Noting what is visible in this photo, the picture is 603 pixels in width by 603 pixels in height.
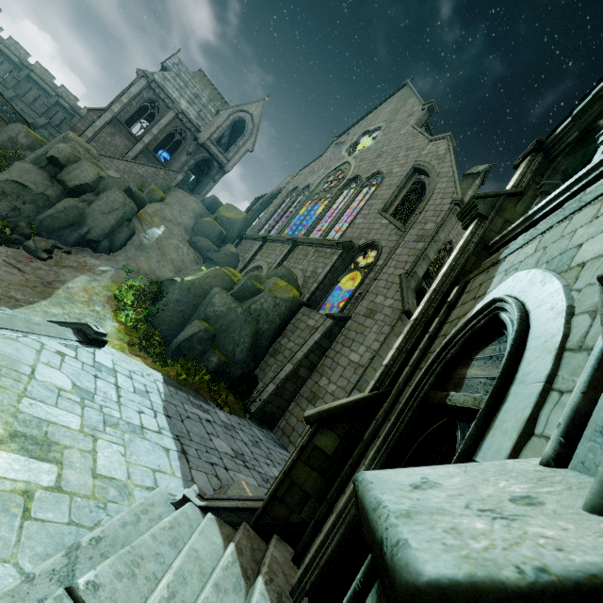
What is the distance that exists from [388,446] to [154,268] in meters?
19.1

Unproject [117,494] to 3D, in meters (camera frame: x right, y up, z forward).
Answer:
(-2.56, -2.68, 4.19)

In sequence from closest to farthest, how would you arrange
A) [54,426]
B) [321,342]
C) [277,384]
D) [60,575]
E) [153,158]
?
[60,575], [54,426], [277,384], [321,342], [153,158]

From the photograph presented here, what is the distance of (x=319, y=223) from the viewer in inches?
926

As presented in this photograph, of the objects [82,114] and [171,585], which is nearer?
[171,585]

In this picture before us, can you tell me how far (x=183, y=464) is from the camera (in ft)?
19.9

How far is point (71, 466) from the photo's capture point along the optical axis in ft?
13.4

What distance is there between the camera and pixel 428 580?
1.55 feet

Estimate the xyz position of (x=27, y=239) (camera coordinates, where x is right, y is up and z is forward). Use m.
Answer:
(-13.67, 3.08, 15.05)

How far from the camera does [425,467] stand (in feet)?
3.40

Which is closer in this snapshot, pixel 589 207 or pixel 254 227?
pixel 589 207

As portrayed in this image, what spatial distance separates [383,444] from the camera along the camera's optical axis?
3.76 meters

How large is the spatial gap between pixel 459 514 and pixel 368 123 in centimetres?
3379

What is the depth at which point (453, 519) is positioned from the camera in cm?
66

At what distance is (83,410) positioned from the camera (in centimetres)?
546

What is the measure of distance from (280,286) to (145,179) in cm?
2247

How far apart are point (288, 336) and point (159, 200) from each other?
62.5 feet

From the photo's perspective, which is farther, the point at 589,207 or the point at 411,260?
the point at 411,260

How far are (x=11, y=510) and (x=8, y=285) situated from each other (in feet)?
39.2

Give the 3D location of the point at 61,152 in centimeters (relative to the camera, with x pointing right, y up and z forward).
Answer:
(-1420, 885, 1786)

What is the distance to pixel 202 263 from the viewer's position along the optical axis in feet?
82.1

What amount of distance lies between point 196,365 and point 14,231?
1161 centimetres

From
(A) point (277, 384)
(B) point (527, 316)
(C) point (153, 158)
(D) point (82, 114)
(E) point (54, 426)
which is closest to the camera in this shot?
(B) point (527, 316)
